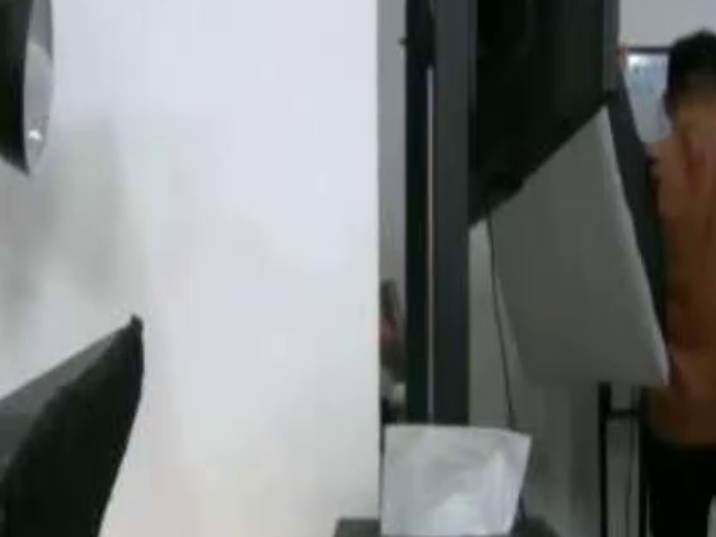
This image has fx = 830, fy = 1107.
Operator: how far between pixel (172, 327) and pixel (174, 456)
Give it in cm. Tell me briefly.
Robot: The straight-line distance between pixel (172, 327) and pixel (174, 456) is 10 centimeters.
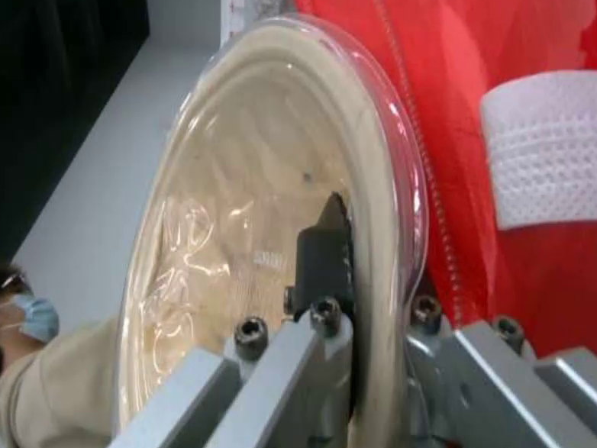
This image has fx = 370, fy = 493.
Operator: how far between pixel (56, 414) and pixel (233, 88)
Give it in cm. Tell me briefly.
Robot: The straight-line distance between pixel (56, 414) and pixel (233, 88) is 78 centimeters.
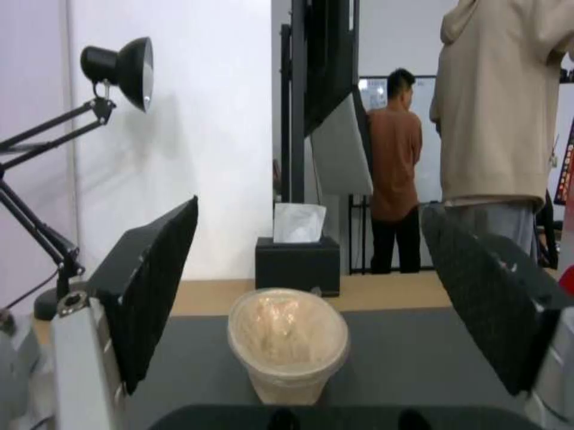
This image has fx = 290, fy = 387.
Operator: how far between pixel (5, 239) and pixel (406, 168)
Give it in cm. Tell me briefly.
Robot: The straight-line distance between pixel (5, 239) and pixel (406, 168) is 237 centimeters.
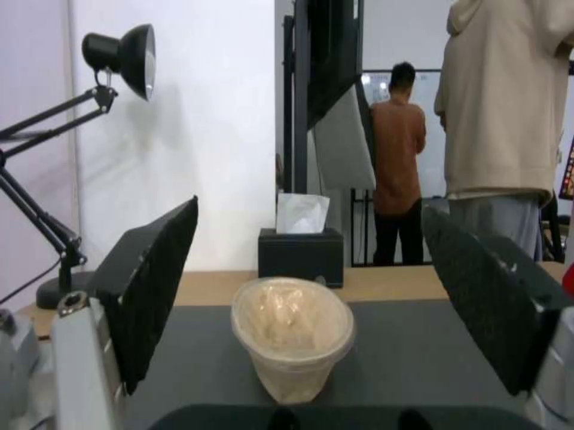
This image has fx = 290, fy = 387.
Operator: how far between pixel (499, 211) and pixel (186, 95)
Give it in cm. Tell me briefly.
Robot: The straight-line distance between pixel (499, 211) and pixel (186, 95) is 117 centimeters.
